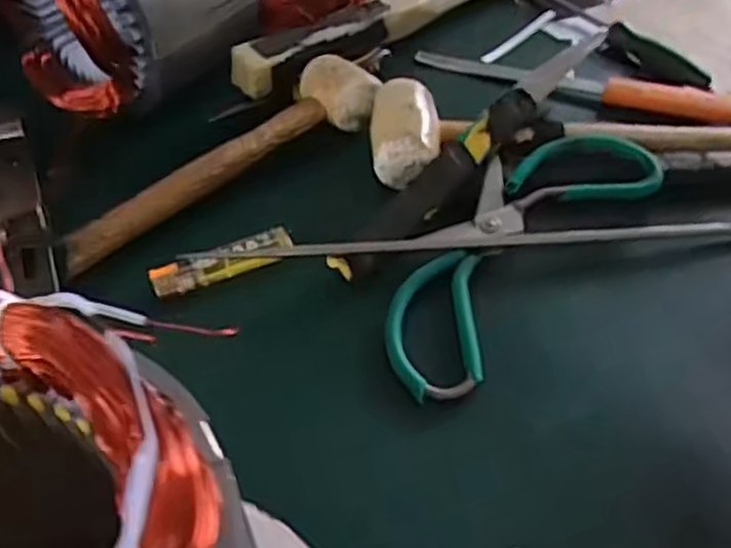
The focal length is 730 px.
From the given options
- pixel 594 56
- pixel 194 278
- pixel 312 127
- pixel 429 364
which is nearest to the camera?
pixel 429 364

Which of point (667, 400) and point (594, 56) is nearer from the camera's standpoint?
point (667, 400)

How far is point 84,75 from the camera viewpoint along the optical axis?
0.534m

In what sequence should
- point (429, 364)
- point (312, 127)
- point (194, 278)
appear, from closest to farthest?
point (429, 364)
point (194, 278)
point (312, 127)

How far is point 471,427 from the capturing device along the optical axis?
0.389 m

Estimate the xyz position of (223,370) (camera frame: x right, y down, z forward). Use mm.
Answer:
(-80, 55, 415)

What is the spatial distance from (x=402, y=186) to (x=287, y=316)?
4.61 inches

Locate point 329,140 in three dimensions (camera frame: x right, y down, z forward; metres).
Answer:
(-0.027, -0.098, 0.536)

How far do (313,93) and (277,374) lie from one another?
211 millimetres

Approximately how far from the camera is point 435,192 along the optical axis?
46.5cm

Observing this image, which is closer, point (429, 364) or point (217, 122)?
point (429, 364)

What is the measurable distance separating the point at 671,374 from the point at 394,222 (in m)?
0.186

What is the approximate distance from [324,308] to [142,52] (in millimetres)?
214

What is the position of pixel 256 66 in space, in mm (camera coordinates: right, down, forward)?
(-77, -146, 517)

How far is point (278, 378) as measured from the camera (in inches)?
16.33

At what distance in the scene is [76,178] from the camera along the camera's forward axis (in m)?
0.540

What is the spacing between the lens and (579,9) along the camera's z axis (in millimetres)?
664

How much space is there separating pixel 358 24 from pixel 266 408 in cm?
31.5

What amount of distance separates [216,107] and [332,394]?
24.3 centimetres

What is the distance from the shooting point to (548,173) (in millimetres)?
470

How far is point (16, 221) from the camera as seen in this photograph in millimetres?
409

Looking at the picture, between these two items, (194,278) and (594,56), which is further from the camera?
(594,56)

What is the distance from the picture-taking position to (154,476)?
0.176 meters
